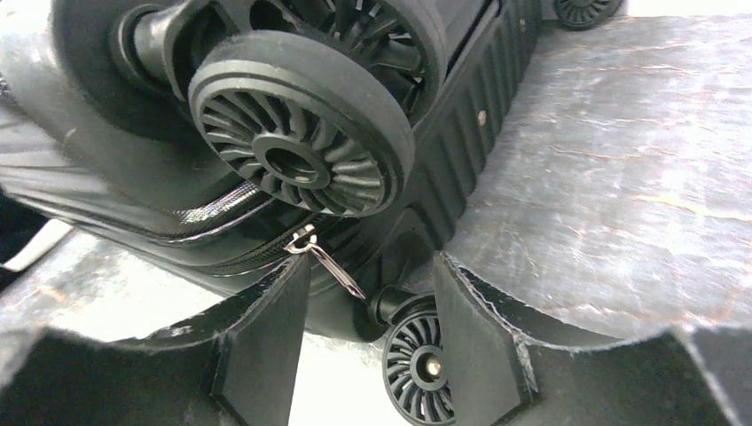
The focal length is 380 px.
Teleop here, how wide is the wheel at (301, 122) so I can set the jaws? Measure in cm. 5.6
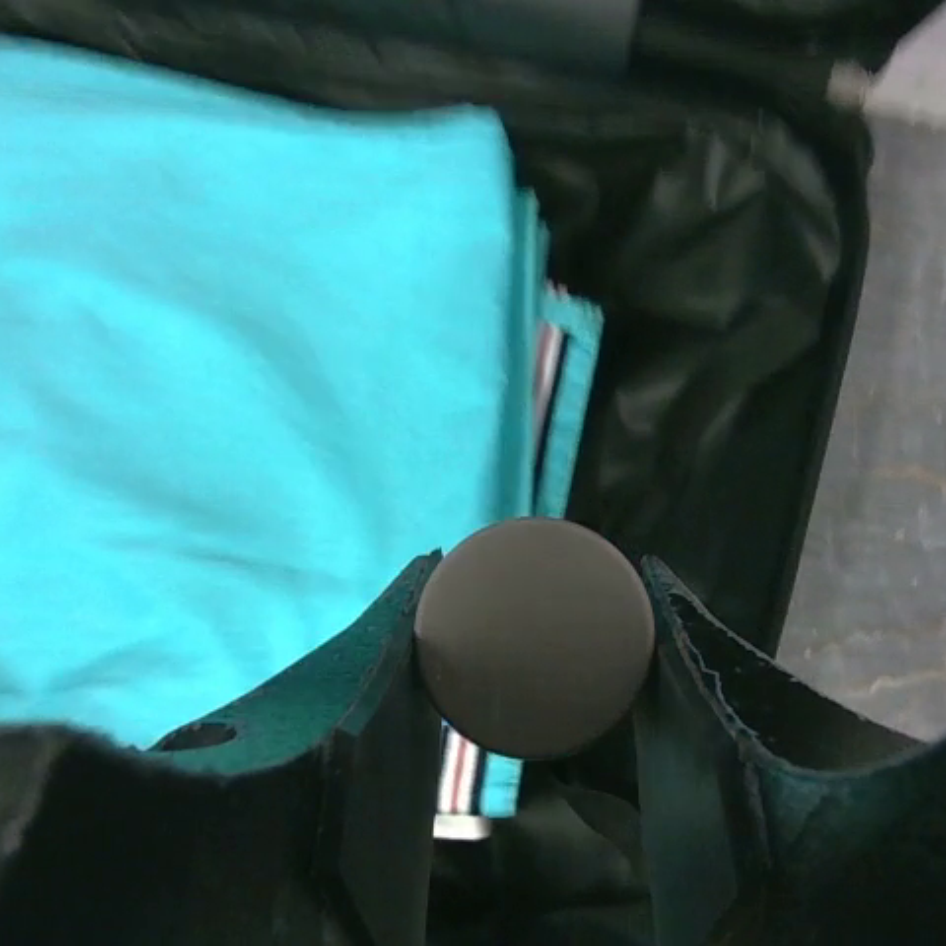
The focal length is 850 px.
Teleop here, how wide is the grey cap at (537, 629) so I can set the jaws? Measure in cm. 3.0
